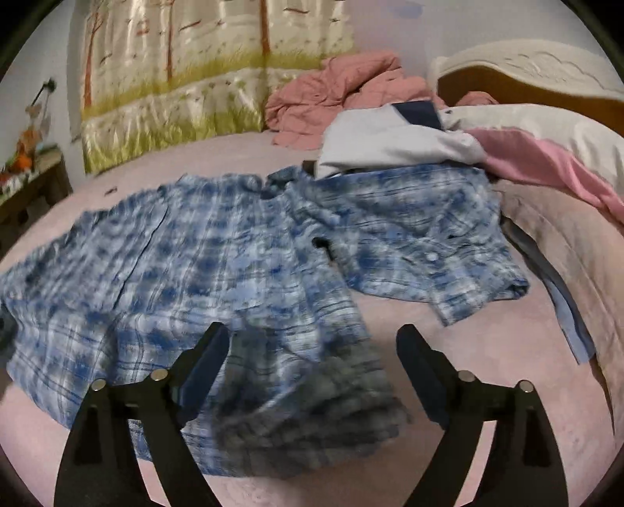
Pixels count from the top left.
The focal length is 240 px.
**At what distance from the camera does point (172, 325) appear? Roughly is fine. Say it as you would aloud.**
Nineteen centimetres.

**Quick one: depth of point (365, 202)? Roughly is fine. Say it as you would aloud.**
Twenty-seven centimetres.

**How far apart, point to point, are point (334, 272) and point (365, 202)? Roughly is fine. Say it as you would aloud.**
Eleven centimetres.

